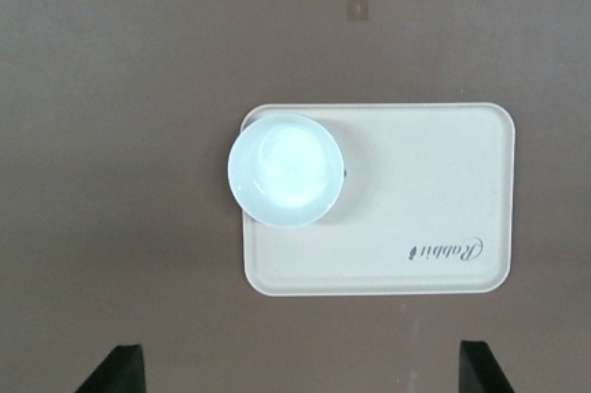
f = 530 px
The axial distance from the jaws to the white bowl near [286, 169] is 423 mm.
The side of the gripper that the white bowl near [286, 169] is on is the left.
